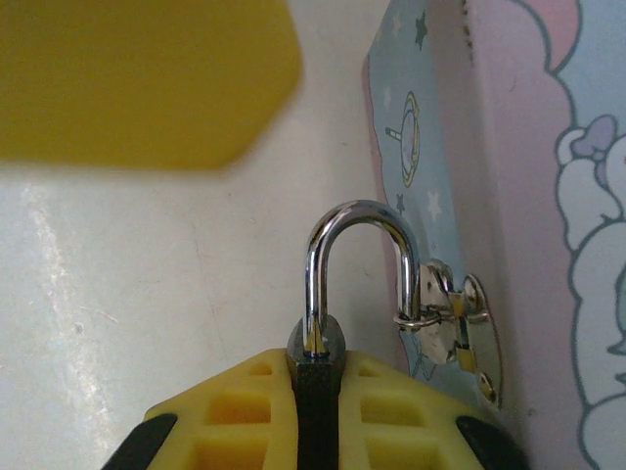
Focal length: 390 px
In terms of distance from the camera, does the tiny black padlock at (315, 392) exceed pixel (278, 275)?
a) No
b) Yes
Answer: a
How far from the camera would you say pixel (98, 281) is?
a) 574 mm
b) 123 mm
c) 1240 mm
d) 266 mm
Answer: b
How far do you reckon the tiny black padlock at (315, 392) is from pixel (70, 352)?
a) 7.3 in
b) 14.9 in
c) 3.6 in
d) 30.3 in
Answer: c
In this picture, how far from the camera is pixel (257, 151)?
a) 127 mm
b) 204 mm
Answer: a
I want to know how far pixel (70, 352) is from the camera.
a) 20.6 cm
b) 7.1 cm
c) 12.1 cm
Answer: c
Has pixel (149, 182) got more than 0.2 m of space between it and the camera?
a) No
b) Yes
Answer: a
